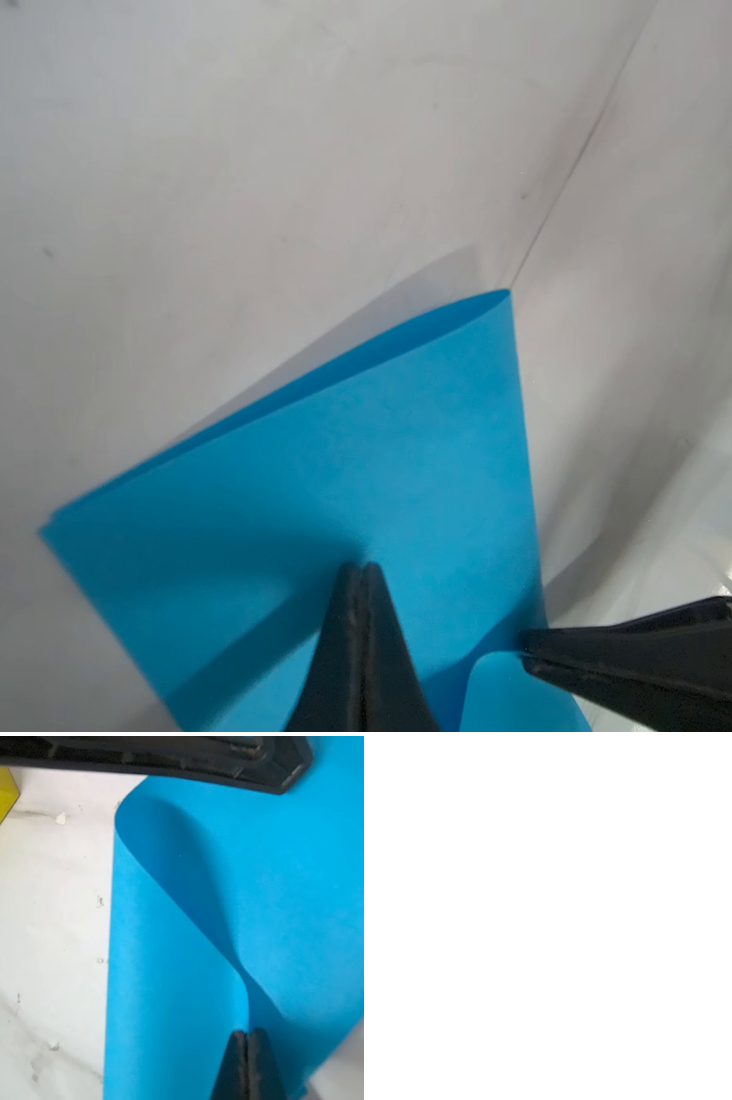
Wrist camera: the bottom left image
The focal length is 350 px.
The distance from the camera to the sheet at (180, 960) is 4 in.
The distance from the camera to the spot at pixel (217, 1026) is 4 in.
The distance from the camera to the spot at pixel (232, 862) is 4 in.
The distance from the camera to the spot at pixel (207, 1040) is 4 in.
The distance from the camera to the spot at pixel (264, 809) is 4 in.
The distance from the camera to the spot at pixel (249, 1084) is 3 in.
